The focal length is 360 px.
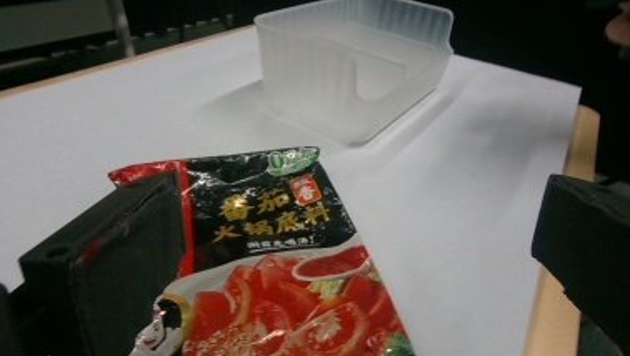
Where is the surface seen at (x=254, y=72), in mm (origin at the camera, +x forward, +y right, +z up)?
(474, -79, 139)

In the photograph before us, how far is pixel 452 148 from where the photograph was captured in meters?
0.36

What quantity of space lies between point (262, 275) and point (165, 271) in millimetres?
112

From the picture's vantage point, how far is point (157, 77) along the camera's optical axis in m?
0.45

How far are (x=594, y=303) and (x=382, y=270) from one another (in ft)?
0.56

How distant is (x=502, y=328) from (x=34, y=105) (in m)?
0.46

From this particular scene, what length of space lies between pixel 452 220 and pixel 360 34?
1.054 feet

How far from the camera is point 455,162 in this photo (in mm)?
342

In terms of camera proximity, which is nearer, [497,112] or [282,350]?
[282,350]

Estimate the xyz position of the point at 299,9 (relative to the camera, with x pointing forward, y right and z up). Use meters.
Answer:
(0.398, -0.017, 0.187)

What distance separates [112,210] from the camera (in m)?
0.07

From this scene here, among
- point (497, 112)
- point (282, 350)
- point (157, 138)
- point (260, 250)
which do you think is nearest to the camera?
point (282, 350)

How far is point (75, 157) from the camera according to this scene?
0.31 meters

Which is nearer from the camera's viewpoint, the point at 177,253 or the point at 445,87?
the point at 177,253

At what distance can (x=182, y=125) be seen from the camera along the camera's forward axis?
1.186ft

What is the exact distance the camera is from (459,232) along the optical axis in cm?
27.0

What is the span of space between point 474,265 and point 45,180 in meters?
0.33

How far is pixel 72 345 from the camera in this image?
58 millimetres

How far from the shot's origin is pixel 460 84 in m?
0.49

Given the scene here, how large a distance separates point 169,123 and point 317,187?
0.619ft

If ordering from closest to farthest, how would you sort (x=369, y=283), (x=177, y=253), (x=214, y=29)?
(x=177, y=253) < (x=369, y=283) < (x=214, y=29)

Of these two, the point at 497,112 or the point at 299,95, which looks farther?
the point at 497,112

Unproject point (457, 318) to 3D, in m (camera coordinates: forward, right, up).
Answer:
(0.214, 0.085, -0.084)
